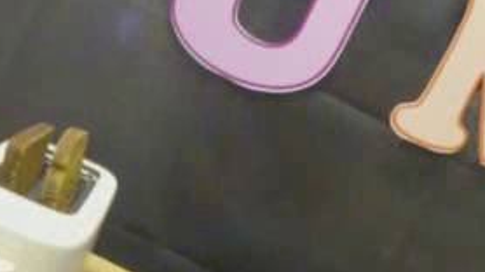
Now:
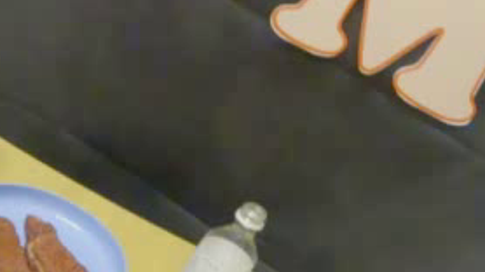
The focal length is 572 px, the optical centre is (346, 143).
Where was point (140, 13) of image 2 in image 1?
[243, 120]
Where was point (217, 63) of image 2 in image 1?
[328, 167]
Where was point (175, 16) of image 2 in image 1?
[280, 121]
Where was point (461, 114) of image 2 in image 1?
out of view
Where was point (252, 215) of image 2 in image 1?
out of view
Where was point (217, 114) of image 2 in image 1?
[343, 217]
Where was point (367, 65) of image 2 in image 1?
out of view
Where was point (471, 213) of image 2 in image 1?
out of view
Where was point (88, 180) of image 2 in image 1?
out of view
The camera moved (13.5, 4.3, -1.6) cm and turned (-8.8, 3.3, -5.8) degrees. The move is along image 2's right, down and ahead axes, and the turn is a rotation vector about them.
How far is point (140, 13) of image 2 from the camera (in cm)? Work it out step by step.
In image 1: (243, 120)
Lens distortion: too large to triangulate
Estimated depth ≈ 79.3 cm
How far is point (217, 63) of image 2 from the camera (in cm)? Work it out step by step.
In image 1: (328, 167)
Lens distortion: too large to triangulate
Estimated depth ≈ 81.8 cm
